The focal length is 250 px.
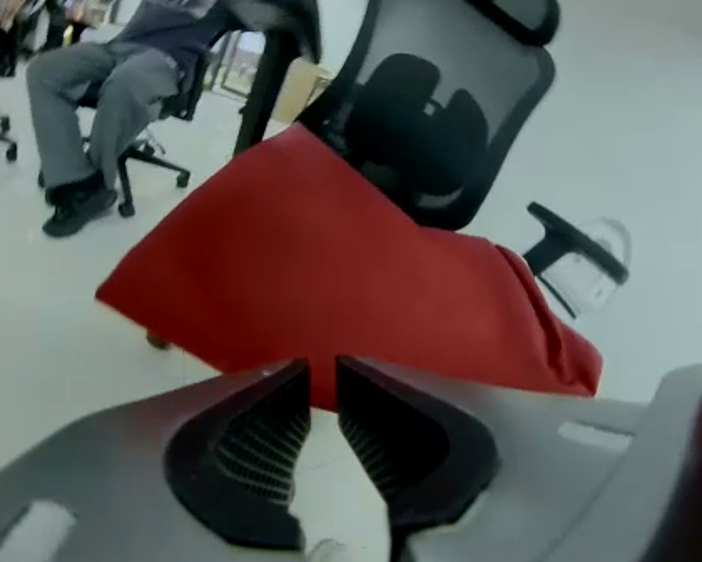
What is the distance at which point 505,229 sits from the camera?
156.2cm

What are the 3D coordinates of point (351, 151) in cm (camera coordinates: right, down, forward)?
(0.7, -26.5, 47.6)

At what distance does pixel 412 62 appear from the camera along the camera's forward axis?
39.0 centimetres

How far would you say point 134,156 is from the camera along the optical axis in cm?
72.6

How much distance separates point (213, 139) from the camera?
57.53 inches

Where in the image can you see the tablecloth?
[341, 276]

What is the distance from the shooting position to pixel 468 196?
1.833 ft

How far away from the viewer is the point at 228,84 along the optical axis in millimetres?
2683

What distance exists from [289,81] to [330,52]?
68.3 cm

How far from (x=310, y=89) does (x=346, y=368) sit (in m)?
3.652

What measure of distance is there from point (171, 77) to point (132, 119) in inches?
8.37

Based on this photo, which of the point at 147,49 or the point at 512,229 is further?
the point at 512,229

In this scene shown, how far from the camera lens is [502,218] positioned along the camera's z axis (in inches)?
61.15

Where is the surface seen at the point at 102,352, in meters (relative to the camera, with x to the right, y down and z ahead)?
(-0.515, 0.177, 0.389)

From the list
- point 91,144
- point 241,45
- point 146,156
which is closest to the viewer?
point 91,144

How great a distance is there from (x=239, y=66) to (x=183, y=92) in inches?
126.31

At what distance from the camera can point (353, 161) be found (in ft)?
1.604

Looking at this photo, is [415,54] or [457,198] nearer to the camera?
[415,54]
